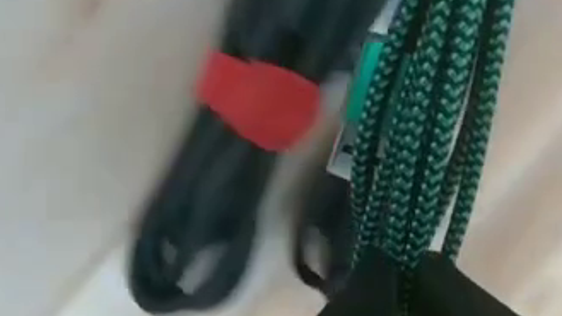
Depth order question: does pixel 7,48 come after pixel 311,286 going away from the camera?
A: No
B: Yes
A
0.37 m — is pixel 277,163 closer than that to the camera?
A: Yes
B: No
A
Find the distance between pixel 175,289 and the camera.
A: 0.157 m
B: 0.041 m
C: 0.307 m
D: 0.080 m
A
